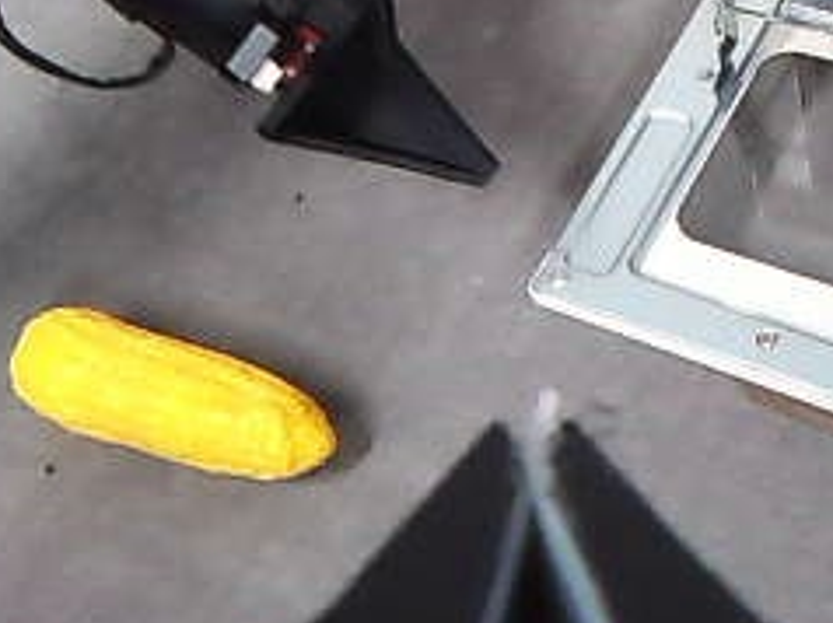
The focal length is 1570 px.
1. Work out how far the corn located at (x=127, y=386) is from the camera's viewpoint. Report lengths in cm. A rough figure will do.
56 centimetres.
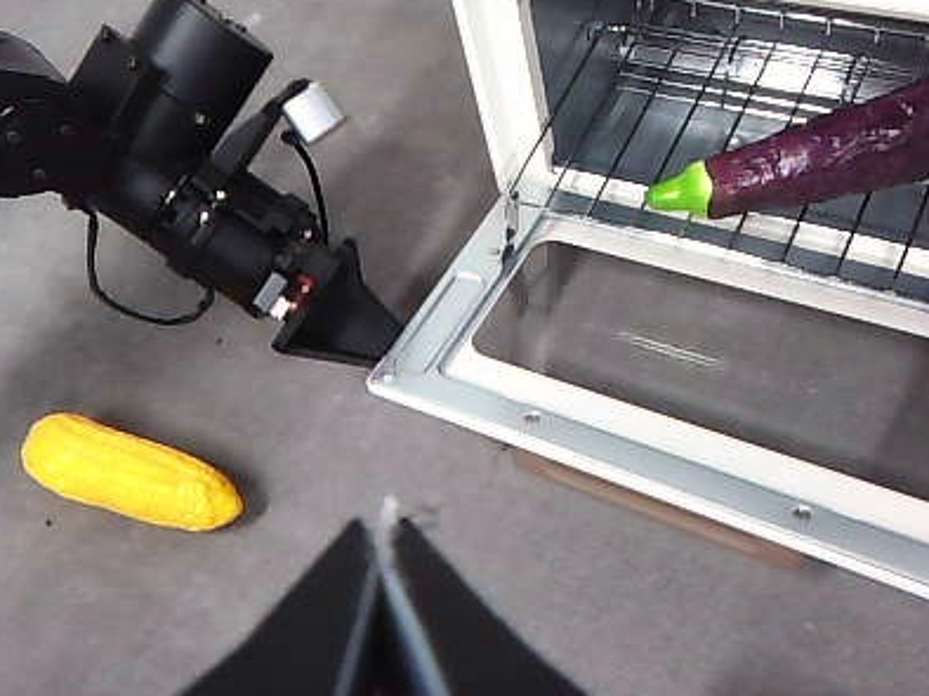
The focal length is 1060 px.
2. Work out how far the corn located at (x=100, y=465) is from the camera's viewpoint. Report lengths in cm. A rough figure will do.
56 centimetres.
